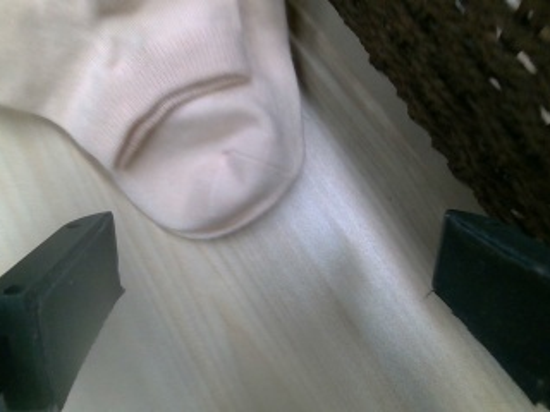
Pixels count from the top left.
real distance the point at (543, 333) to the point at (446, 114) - 82mm
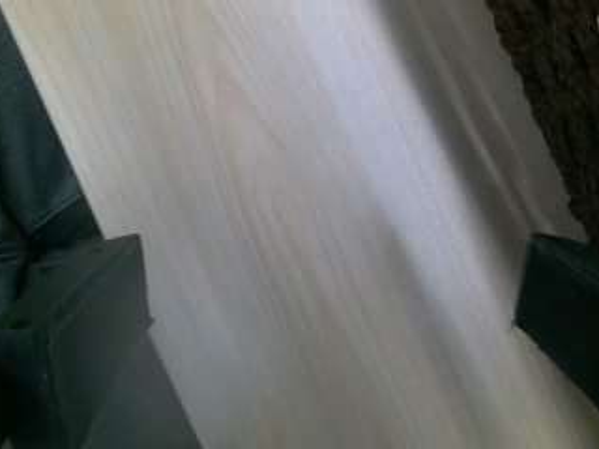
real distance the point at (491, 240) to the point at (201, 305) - 119mm
